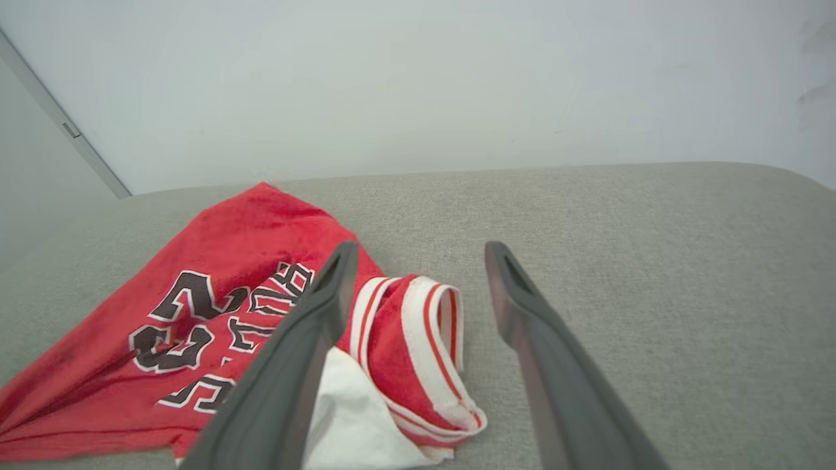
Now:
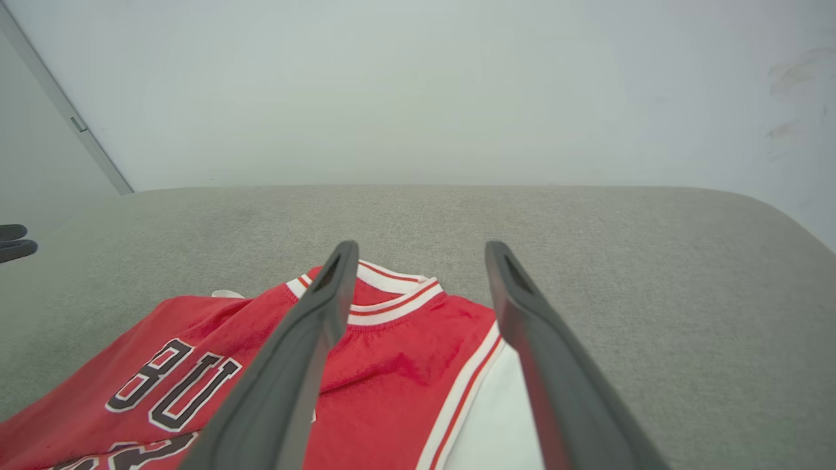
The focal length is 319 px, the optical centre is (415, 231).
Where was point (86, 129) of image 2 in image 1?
[79, 135]
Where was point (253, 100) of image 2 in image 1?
[244, 93]
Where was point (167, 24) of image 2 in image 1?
[150, 18]
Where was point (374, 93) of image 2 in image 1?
[368, 77]
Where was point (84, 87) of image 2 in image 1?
[74, 91]
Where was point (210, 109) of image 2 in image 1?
[201, 105]
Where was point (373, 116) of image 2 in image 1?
[369, 103]
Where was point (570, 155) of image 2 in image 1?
[582, 134]
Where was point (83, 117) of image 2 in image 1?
[76, 122]
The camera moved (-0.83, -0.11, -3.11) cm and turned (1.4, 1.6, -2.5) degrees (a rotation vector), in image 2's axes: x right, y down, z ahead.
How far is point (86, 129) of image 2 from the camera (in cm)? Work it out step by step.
Match in image 1: (79, 135)
Lens distortion: too large to triangulate
Depth ≈ 72.0 cm
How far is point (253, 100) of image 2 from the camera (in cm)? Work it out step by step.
Match in image 1: (244, 93)
Lens distortion: small
Without the rotation = (244, 93) rotated by (-1.4, -1.6, 2.5) degrees = (240, 93)
Parallax in x = 240 − 253 = -13 px
Pixels from centre = 240 − 415 = -175 px
Depth = (focal length × move right − pixels from centre × move ahead) / parallax = (319 × (-0.83) − (-175) × (-3.11)) / (-13) = (-264.77 − 544.25) / (-13) = -809.02 / (-13) = 62.2 cm
